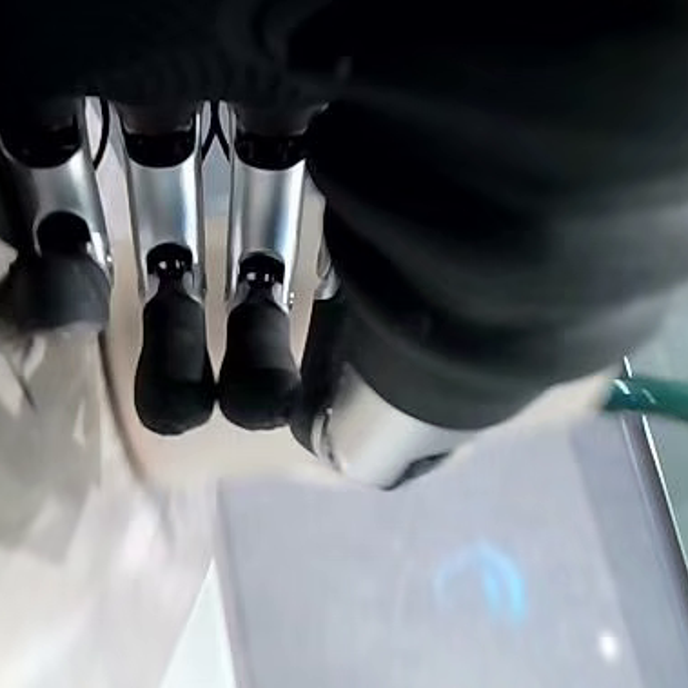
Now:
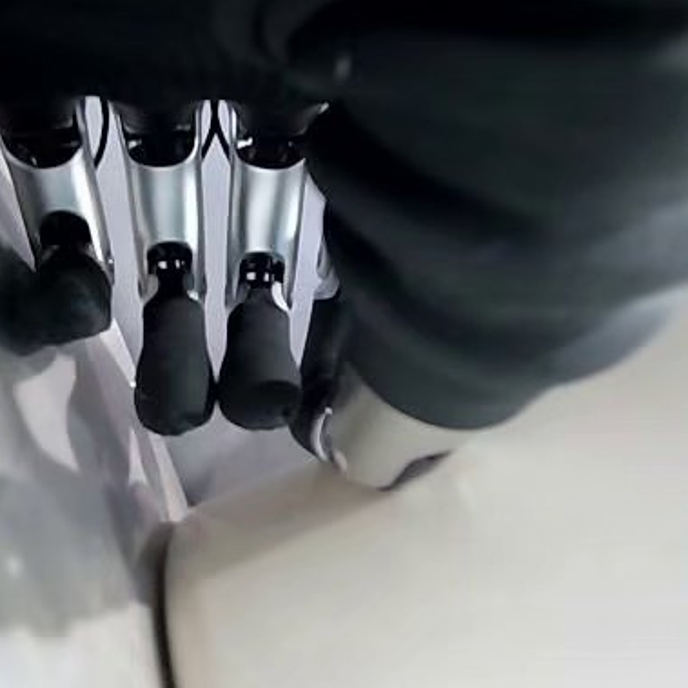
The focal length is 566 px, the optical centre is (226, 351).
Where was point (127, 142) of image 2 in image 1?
on the gripper
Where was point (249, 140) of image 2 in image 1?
on the gripper
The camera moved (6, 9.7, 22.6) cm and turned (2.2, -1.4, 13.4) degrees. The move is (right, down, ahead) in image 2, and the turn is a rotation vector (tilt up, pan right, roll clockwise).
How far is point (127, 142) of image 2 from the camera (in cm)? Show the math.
In image 1: it moves with the camera, so can't triangulate
Depth ≈ 12.6 cm
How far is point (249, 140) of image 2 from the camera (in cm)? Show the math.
In image 1: it moves with the camera, so can't triangulate
Depth ≈ 12.2 cm
